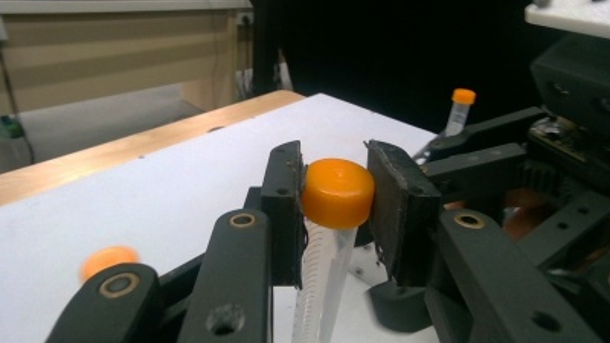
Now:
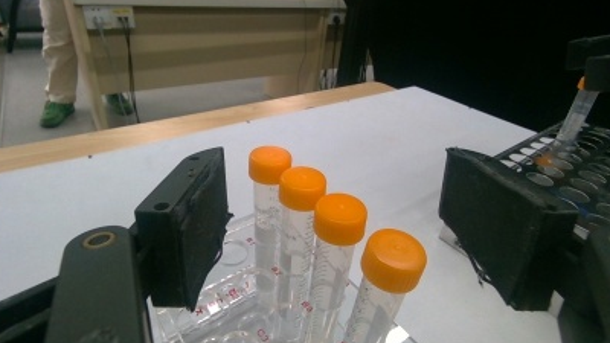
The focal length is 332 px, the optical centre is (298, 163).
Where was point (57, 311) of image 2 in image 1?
on the gripper
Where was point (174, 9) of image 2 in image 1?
[57, 17]
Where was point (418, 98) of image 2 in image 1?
[324, 106]
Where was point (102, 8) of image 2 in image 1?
out of view
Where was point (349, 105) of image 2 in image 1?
[255, 123]
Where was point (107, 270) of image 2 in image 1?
on the gripper
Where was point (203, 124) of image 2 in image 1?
[90, 163]
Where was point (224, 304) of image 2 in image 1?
out of view
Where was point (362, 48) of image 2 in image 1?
[273, 48]
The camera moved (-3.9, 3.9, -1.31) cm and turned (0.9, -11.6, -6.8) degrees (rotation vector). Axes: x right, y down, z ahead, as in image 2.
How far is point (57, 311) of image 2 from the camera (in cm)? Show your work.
In image 1: it moves with the camera, so can't triangulate
Depth ≈ 4.9 cm
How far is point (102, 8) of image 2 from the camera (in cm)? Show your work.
In image 1: out of view, so can't triangulate
Depth ≈ 125.3 cm
